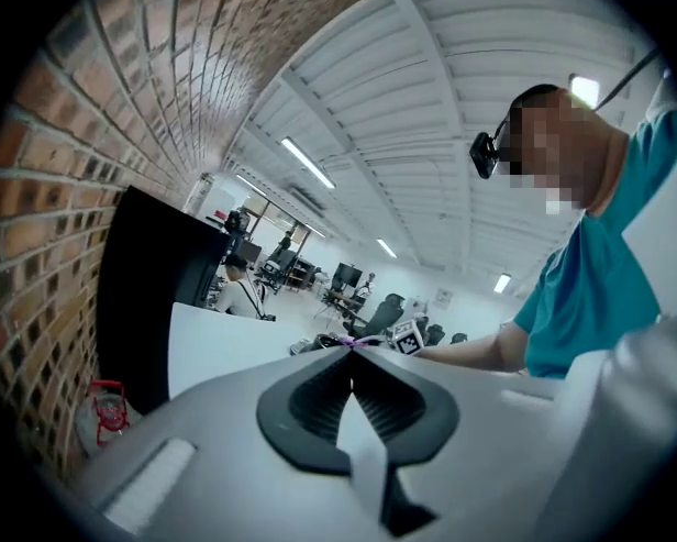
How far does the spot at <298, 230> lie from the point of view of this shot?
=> Approximately 4612 mm
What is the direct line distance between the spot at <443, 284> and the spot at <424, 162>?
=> Approximately 3112 mm
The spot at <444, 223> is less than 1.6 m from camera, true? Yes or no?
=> No
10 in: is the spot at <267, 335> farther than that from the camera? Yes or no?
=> Yes
